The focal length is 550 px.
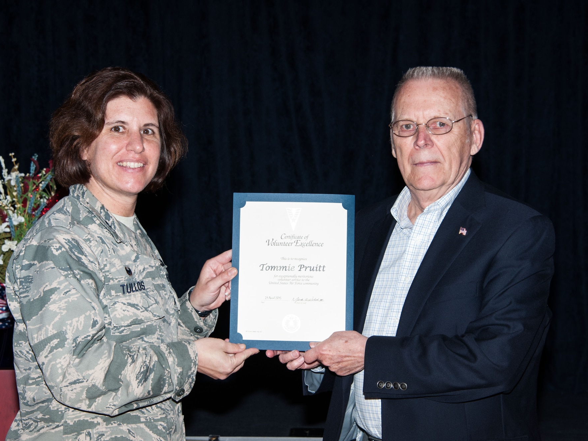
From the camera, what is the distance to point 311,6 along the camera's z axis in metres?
4.93

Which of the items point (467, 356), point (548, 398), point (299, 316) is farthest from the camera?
point (548, 398)

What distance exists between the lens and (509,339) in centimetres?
173

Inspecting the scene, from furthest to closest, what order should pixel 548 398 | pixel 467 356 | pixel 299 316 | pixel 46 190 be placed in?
pixel 548 398
pixel 46 190
pixel 299 316
pixel 467 356

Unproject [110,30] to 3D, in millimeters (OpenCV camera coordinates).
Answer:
(-1680, -1737, 5016)

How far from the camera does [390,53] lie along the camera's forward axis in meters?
4.92

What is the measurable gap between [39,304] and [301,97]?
3.75 meters

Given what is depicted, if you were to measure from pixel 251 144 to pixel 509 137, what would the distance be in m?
2.33

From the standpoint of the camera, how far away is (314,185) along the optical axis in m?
5.06

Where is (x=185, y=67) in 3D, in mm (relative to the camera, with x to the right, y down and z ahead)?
(-987, -1386, 4982)

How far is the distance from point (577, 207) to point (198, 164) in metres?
3.46

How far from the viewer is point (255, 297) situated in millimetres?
2064

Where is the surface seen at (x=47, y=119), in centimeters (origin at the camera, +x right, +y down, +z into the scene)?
(-229, -94, 509)

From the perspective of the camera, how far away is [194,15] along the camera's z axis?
16.3 ft

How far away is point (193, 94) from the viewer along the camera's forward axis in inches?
197

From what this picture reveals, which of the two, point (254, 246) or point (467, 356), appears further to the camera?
point (254, 246)

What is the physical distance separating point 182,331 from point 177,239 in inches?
114

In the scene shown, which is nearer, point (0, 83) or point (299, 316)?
point (299, 316)

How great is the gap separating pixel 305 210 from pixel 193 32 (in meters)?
3.49

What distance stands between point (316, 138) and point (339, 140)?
21cm

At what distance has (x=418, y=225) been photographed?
2073 mm

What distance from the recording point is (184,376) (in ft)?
5.93
